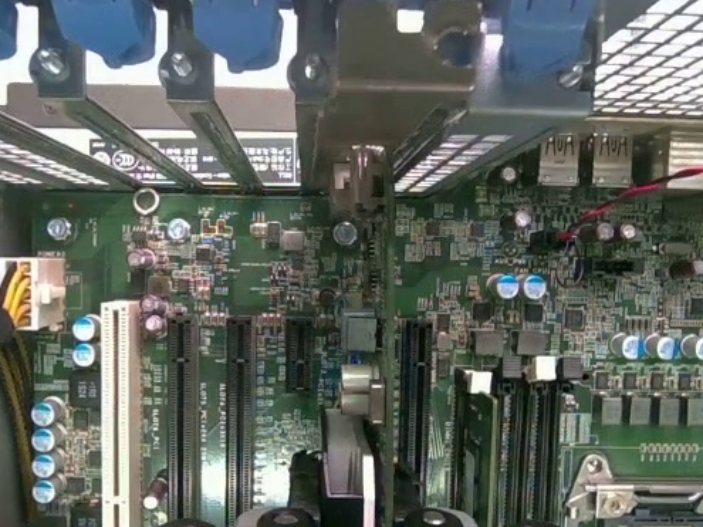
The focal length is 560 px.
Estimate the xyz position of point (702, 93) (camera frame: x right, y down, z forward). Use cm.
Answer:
(8.8, -4.2, 14.7)

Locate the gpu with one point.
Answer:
[354, 469]

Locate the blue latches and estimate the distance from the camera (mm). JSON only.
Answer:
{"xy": [97, 7], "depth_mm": 74}

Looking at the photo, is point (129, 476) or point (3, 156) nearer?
point (3, 156)

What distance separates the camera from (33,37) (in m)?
0.084

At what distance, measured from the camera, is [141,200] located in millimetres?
192

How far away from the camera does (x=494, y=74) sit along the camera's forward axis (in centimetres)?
9.0

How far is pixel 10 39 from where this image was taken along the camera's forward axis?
3.15 inches

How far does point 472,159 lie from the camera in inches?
5.18

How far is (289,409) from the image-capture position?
196 mm

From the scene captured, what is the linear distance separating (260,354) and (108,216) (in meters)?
0.072

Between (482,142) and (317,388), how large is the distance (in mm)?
114

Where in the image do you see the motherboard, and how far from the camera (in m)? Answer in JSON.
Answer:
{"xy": [219, 276], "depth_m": 0.194}

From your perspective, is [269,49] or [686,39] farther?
[686,39]

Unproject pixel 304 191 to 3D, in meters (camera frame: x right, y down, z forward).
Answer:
(-0.016, -0.025, 0.194)

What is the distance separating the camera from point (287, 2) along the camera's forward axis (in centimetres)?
8.5

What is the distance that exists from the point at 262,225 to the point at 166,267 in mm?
37

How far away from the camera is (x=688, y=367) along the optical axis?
20.7 cm

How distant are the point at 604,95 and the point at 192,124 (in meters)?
0.108

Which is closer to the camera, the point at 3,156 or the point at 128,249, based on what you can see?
the point at 3,156
